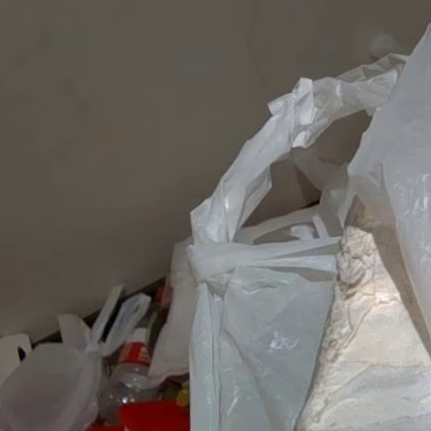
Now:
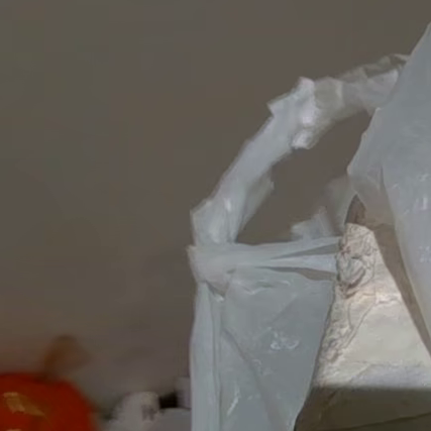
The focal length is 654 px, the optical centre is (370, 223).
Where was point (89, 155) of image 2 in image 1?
out of view
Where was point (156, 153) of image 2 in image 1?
out of view
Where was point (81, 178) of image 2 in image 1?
out of view
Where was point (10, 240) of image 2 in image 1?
out of view
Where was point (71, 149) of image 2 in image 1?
out of view
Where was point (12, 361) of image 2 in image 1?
out of view
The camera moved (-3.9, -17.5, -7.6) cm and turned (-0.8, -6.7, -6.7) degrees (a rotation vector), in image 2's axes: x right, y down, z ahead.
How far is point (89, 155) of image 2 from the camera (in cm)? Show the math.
Same point in image 1: out of view, so can't triangulate
Depth by eye ≈ 73.7 cm
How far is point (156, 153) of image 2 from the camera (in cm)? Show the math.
Same point in image 1: out of view, so can't triangulate
Depth by eye ≈ 77.2 cm
